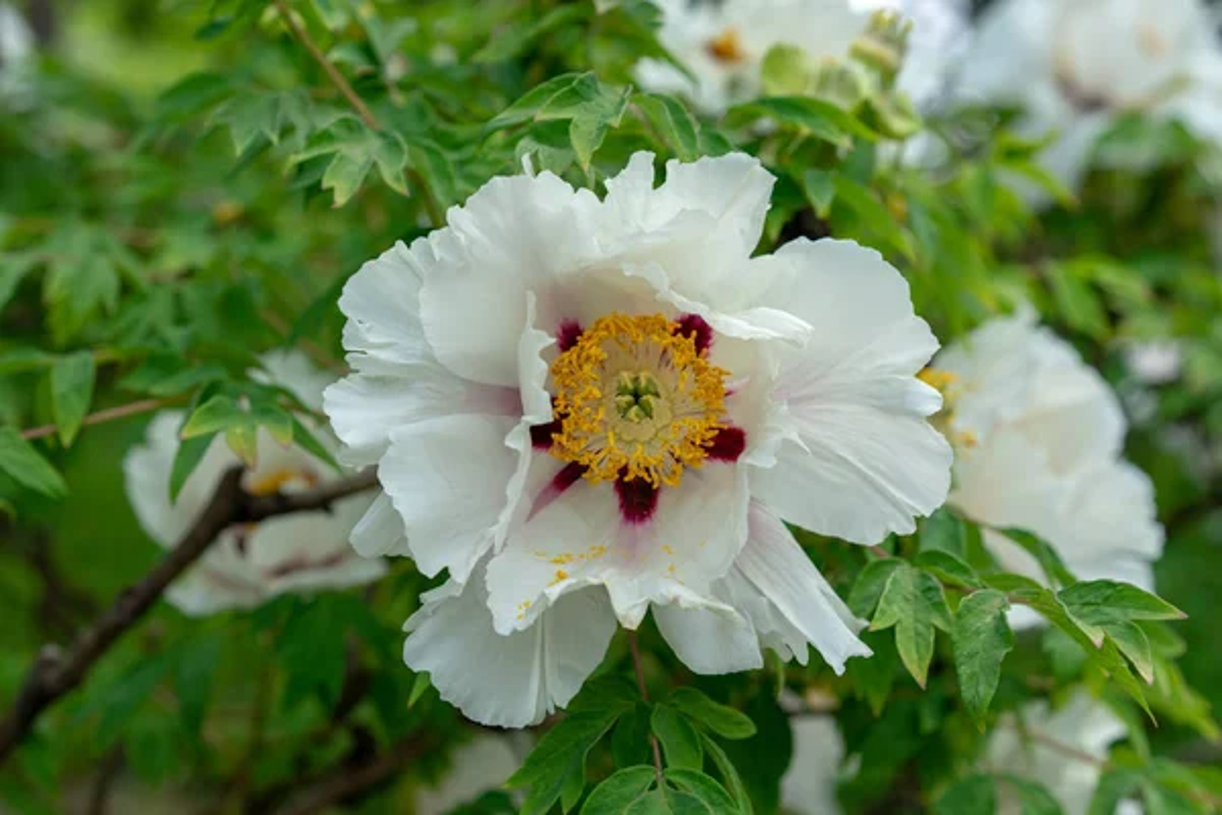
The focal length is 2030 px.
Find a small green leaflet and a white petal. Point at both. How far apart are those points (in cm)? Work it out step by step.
Small green leaflet: at (980, 648), depth ≈ 53.1 cm
White petal: at (624, 549), depth ≈ 55.3 cm
Gap across the image ≈ 9.6 cm
Depth gap = 55.3 - 53.1 = 2.2 cm
Total distance = sqrt(gap across the image^2 + depth gap^2) = sqrt(9.6^2 + 2.2^2) = 9.8 cm
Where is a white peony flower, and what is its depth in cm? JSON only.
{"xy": [632, 428], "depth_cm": 57.2}
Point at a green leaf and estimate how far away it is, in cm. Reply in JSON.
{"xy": [805, 117], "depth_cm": 60.5}
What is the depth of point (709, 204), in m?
0.538
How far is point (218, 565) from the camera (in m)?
0.701
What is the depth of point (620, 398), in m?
0.574
